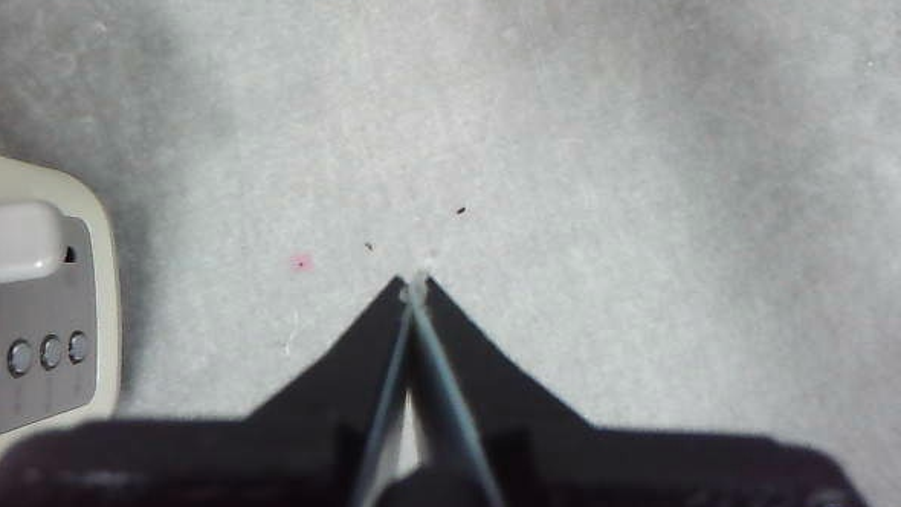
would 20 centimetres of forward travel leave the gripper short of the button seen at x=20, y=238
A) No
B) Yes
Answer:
A
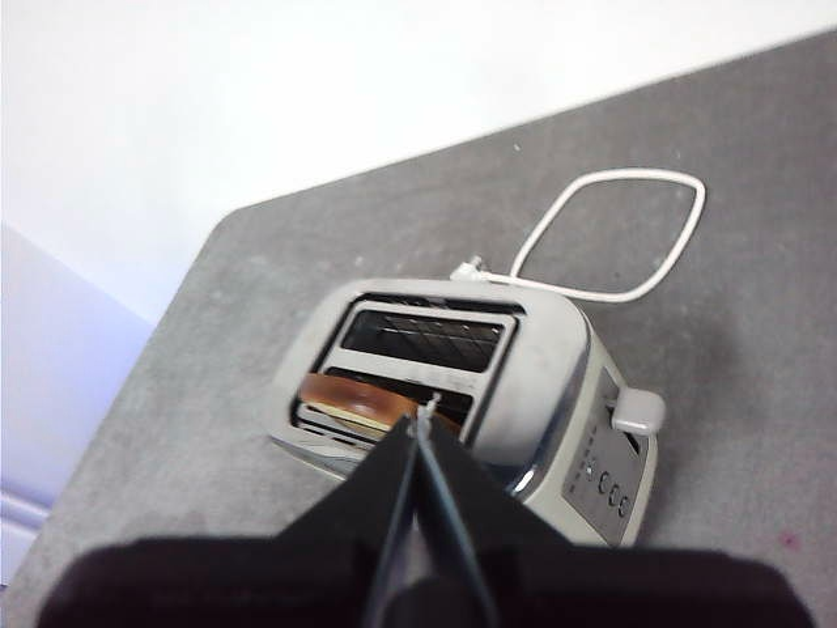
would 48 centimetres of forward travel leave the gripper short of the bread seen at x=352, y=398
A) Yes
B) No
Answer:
B
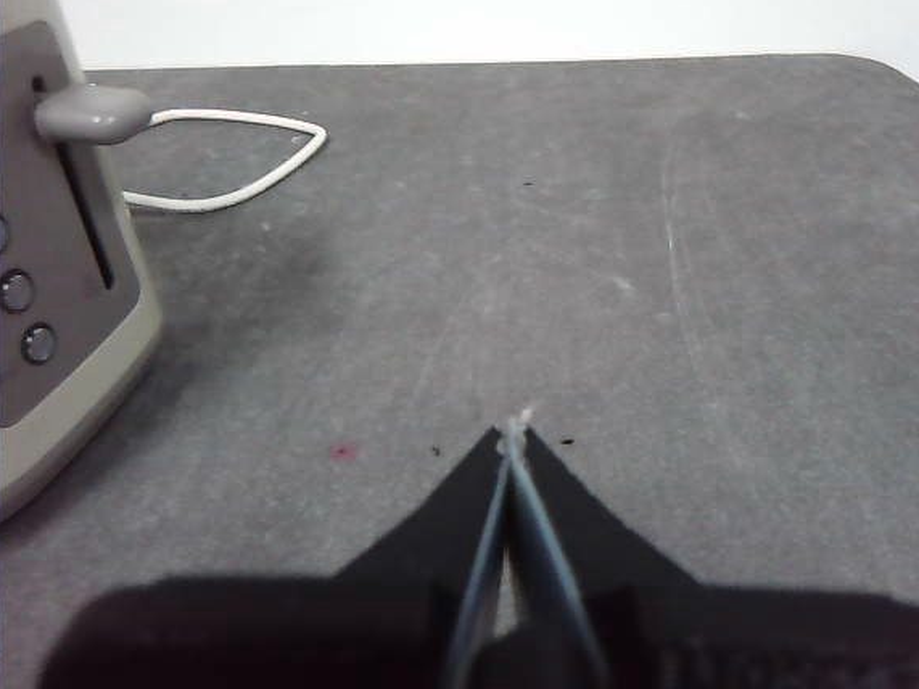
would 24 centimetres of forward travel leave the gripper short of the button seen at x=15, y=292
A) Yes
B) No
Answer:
B
